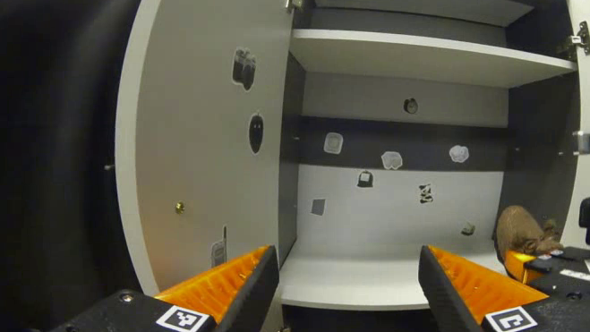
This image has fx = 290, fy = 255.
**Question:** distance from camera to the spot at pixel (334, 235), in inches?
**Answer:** 26.1 inches.

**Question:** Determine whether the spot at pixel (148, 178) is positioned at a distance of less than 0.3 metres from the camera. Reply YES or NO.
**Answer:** YES.

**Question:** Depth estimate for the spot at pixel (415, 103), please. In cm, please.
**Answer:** 56.7 centimetres.

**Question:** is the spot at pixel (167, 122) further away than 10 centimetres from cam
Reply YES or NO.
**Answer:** YES.

